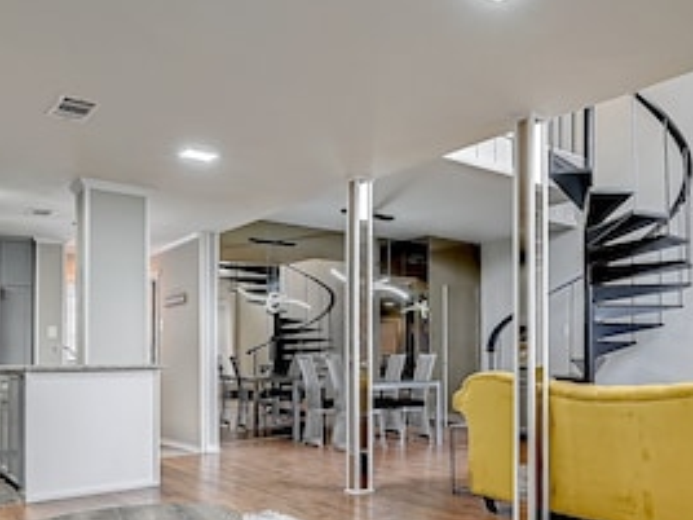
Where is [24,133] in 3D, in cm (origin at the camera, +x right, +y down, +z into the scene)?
(-184, -75, 496)

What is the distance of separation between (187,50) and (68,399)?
3.28m

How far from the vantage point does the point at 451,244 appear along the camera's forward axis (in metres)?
10.3

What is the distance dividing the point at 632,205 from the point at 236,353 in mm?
6903

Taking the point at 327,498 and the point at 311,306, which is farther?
the point at 311,306

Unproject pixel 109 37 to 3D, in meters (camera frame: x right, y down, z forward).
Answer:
(-0.93, -0.92, 3.38)

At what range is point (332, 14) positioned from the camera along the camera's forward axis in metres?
2.96

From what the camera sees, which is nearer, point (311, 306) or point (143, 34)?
point (143, 34)

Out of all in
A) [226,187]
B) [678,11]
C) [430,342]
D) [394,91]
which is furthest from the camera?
[430,342]

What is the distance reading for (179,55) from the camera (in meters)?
3.54

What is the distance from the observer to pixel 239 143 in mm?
4995

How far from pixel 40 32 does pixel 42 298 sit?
638 cm

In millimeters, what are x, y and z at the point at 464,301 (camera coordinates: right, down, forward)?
(1696, 585, 10131)

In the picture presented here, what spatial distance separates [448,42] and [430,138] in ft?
4.91

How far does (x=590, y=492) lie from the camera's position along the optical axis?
3.60 m

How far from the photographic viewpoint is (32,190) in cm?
660

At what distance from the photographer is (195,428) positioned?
807cm

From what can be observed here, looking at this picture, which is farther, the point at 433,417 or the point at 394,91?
the point at 433,417

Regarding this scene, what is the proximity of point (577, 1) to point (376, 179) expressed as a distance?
12.2ft

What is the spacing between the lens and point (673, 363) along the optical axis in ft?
22.5

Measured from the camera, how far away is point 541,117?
3994 mm

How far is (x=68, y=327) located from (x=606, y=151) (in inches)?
281

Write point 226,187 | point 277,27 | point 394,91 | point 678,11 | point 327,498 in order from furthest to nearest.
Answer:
point 226,187
point 327,498
point 394,91
point 277,27
point 678,11
